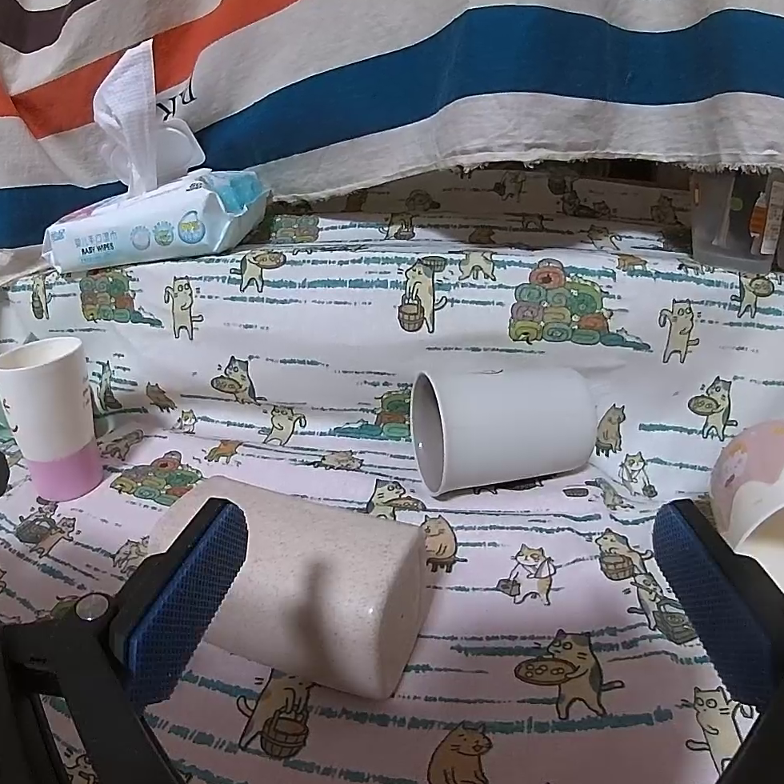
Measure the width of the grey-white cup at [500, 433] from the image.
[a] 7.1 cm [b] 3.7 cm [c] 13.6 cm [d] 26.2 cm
[a] 7.1 cm
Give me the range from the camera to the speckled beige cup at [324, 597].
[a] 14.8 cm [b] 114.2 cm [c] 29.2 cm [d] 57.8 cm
[a] 14.8 cm
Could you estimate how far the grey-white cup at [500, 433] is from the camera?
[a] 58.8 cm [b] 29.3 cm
[b] 29.3 cm
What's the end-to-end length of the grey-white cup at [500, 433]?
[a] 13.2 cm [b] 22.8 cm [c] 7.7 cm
[a] 13.2 cm
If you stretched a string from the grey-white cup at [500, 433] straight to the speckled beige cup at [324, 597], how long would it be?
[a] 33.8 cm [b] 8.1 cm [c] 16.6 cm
[c] 16.6 cm
